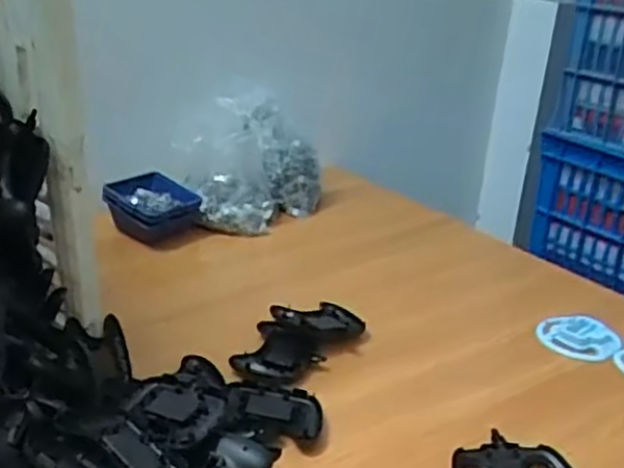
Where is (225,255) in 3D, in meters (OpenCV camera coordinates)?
(-0.143, 0.035, 1.181)

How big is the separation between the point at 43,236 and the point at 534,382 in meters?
0.633

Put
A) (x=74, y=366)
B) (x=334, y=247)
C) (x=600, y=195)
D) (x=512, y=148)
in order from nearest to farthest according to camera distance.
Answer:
(x=74, y=366) < (x=334, y=247) < (x=600, y=195) < (x=512, y=148)

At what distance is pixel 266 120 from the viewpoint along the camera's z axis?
1.267 m

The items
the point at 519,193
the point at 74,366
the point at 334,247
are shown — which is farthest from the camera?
the point at 519,193

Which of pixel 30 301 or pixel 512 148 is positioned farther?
pixel 512 148

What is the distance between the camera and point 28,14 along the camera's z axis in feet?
2.246

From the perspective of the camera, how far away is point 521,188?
1861 mm

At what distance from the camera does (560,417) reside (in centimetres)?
88.0

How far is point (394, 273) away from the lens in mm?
1159

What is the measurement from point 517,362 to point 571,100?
23.80 inches

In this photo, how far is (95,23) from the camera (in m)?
0.996

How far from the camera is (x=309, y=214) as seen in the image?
1323 mm

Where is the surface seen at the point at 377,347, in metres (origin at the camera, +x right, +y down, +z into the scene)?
(0.085, 0.152, 0.979)

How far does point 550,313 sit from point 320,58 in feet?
1.822

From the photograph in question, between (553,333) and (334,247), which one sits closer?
(553,333)

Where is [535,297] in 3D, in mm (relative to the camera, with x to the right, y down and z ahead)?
(330, 97, 1128)

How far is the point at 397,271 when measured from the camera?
3.823ft

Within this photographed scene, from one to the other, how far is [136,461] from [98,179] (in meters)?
0.728

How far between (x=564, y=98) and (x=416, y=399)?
752 millimetres

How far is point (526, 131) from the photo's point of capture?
1.654 meters

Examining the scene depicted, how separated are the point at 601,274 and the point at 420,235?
18.67 inches
